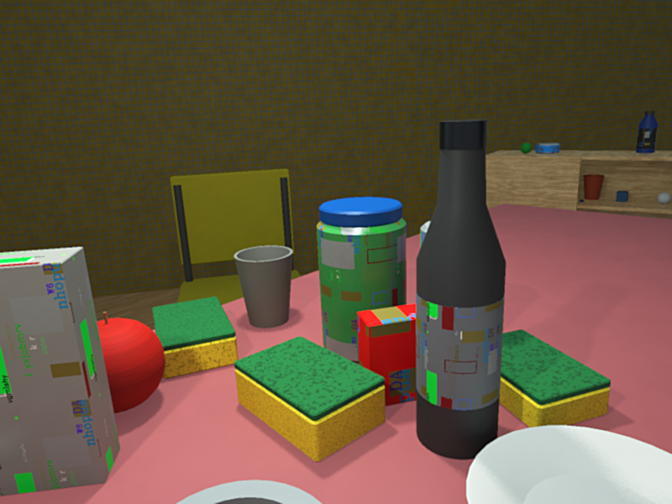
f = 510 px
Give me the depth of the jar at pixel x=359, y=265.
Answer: 0.464 m
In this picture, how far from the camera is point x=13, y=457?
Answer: 0.336 m
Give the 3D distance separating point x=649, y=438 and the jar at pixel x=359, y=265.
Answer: 0.260 m
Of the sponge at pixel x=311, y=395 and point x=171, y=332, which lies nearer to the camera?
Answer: The sponge at pixel x=311, y=395
